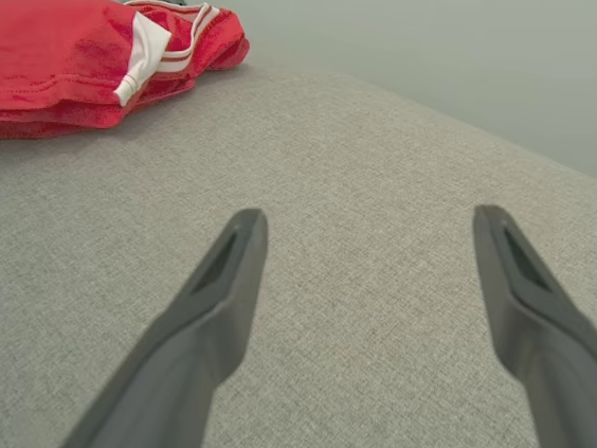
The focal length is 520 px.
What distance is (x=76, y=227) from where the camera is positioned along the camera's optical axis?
0.306 metres

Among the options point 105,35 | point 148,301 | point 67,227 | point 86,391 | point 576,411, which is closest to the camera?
point 576,411

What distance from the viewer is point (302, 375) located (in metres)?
0.227

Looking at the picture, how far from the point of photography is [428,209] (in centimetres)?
31.4

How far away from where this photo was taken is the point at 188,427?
0.073m

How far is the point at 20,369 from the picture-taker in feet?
0.789

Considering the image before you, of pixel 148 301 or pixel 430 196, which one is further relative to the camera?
pixel 430 196

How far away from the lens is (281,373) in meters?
0.229

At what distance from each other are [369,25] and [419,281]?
2.042 ft

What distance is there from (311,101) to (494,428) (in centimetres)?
30.2

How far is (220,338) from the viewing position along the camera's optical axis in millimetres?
83

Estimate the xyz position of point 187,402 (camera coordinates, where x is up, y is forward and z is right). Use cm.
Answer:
(-2.4, 7.4, -1.4)

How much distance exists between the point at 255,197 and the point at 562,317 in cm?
25.7

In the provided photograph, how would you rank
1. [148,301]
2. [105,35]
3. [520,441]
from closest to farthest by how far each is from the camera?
[520,441]
[148,301]
[105,35]

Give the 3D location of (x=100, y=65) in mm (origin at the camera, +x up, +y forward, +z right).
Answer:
(106, 354, -131)

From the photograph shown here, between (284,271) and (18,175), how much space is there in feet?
0.639

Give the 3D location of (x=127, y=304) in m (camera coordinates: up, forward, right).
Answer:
(-0.038, 0.261, -0.080)

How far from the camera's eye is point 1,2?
35.4cm

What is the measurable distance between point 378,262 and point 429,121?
0.660ft

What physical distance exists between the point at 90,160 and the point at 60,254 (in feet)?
0.289

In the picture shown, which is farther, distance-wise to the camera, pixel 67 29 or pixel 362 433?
pixel 67 29

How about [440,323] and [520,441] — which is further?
[440,323]

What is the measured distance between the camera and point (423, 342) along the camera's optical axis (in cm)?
23.8
